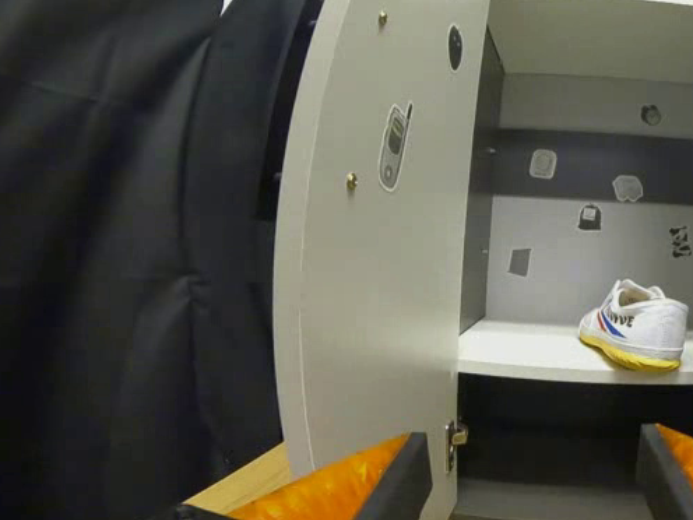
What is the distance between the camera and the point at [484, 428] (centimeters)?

approximately 57.5 cm

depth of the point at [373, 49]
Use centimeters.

approximately 18.5 cm

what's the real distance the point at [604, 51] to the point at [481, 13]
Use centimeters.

approximately 24.5 cm

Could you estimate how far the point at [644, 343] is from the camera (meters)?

approximately 0.299 m

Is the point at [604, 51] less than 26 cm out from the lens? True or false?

false

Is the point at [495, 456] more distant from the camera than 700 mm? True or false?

false

